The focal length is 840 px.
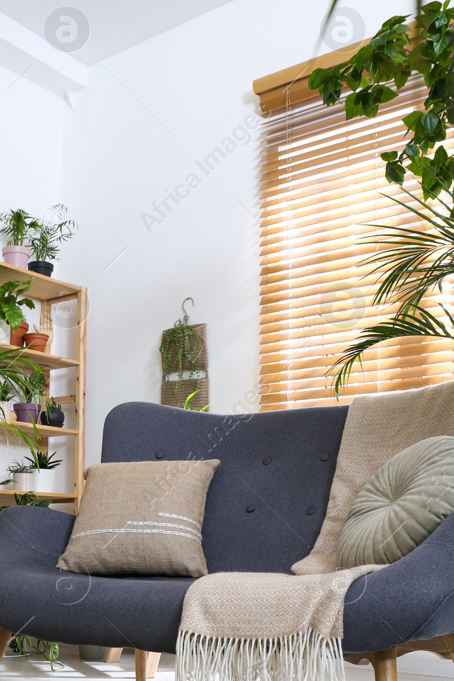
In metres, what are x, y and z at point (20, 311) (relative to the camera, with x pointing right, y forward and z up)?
(-1.02, 4.17, 0.14)

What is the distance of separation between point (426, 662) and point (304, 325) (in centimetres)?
146

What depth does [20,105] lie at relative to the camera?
4.66 meters

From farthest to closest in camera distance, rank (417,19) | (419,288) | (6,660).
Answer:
1. (6,660)
2. (419,288)
3. (417,19)

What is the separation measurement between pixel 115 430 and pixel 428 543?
1.20 metres

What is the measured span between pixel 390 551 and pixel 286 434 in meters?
0.71

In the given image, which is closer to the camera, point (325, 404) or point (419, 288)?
point (419, 288)

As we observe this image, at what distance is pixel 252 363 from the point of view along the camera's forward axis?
380 centimetres

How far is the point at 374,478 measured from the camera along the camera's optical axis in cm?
191

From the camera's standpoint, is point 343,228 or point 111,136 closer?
point 343,228

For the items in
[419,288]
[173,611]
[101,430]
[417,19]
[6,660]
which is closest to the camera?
[417,19]

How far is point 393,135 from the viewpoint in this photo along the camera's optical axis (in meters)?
3.59

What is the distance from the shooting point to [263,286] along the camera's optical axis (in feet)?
12.6

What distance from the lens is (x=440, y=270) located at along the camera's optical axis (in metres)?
1.81

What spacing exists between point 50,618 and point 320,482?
2.66ft

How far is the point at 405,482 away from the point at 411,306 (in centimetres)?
48

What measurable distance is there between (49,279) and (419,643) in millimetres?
3021

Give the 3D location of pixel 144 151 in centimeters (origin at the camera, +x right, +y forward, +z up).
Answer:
(-43, 448, 96)

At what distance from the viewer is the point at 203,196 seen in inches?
165

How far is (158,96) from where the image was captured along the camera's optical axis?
4.52m

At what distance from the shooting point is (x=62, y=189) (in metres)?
4.81

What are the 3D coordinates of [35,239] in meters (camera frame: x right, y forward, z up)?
(-0.99, 4.40, 0.51)

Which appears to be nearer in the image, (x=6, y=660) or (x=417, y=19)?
(x=417, y=19)
